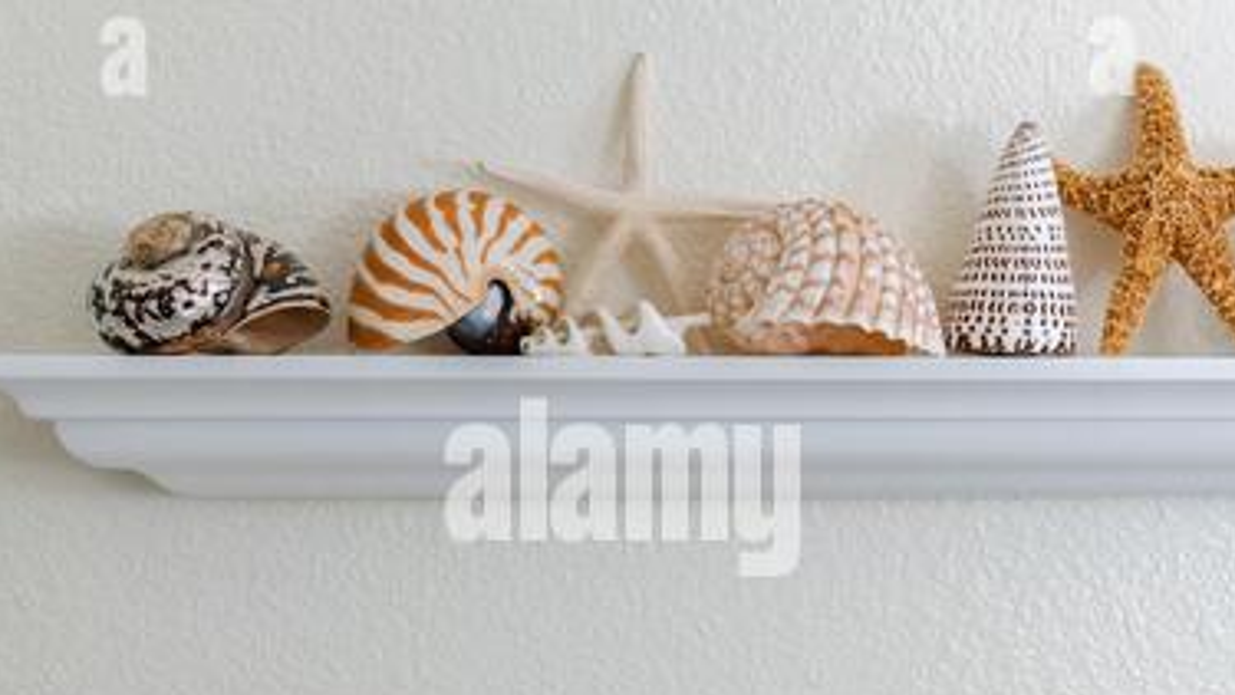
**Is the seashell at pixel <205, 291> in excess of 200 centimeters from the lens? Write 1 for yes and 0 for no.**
0

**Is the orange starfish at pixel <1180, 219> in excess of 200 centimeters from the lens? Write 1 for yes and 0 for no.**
0

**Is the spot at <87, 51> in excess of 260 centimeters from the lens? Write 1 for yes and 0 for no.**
0

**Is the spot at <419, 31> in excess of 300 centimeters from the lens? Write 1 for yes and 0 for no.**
0

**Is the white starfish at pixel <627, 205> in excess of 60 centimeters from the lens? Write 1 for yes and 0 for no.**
1

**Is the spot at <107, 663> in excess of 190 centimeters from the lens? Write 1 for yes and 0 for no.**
0

